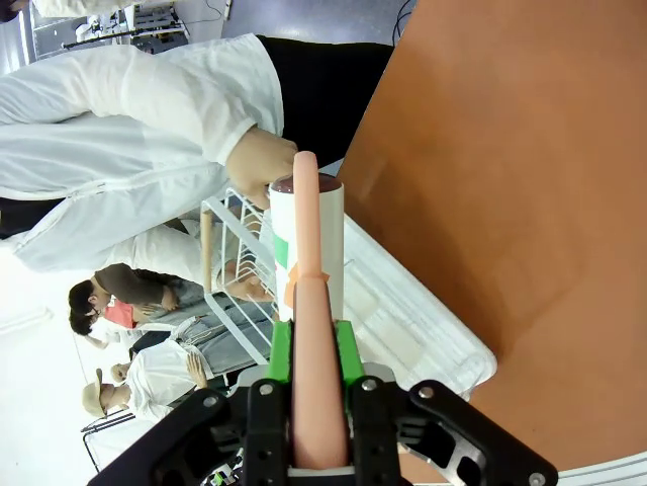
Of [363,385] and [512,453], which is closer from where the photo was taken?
[512,453]

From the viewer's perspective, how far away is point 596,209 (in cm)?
28.7

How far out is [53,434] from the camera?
2556mm

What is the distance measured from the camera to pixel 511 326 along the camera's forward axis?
0.42 metres

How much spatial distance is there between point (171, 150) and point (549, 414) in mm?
661

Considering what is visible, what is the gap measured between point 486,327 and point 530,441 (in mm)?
191

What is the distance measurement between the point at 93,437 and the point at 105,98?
349.5 centimetres

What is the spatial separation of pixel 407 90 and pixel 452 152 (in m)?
0.11

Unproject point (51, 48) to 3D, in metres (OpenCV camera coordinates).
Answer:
(-2.956, -2.182, 2.707)

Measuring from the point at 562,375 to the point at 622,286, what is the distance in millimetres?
141

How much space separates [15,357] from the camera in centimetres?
288.6

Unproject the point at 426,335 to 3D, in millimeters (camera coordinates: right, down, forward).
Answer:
(122, 102, 421)

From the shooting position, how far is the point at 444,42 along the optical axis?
1.248 feet

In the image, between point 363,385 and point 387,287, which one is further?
point 387,287

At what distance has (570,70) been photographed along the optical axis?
0.868ft

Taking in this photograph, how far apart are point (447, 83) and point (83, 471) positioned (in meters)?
3.90

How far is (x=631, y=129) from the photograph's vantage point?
23.1cm

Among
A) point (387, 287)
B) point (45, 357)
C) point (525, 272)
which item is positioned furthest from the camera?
point (45, 357)

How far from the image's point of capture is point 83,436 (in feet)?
8.63

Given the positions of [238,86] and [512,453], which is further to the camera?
[238,86]

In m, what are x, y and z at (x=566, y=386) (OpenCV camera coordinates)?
(0.293, 0.164, 0.354)

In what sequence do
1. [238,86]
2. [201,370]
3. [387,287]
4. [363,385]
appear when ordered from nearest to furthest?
[363,385], [387,287], [238,86], [201,370]

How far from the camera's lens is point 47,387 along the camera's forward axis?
2.85 metres
